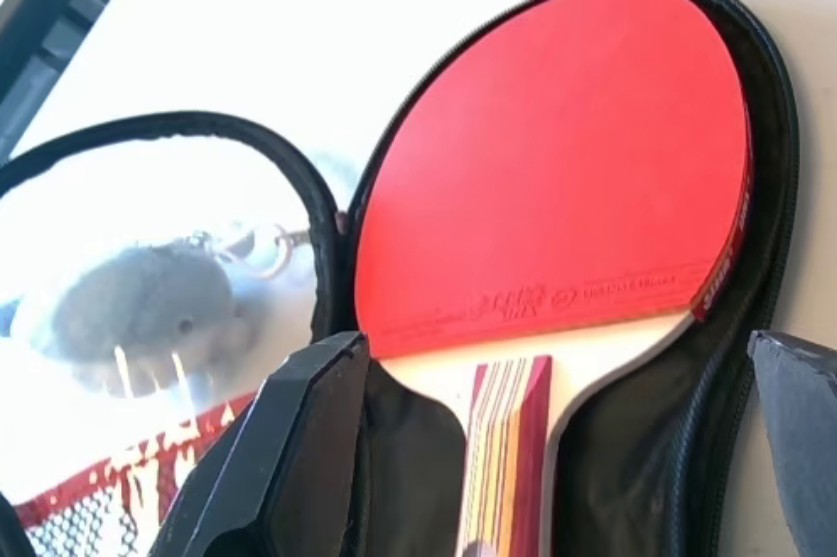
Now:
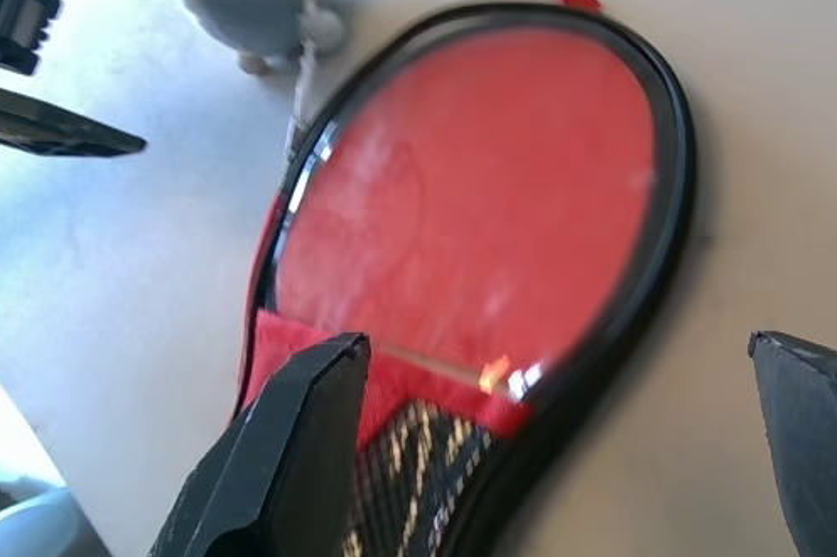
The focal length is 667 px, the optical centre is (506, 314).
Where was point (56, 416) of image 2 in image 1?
out of view
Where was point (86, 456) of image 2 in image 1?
out of view
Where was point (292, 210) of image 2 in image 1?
out of view
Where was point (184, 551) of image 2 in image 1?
on the gripper
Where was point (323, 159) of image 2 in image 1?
hidden
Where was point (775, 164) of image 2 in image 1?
out of view
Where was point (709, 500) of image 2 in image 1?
out of view
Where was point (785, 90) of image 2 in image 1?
out of view
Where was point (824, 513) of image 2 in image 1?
on the gripper
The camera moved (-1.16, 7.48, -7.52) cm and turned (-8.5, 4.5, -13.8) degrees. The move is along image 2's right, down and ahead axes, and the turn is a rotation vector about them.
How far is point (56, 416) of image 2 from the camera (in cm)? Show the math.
In image 1: out of view, so can't triangulate
Depth ≈ 31.0 cm
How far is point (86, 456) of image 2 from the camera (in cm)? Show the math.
In image 1: out of view, so can't triangulate
Depth ≈ 29.2 cm
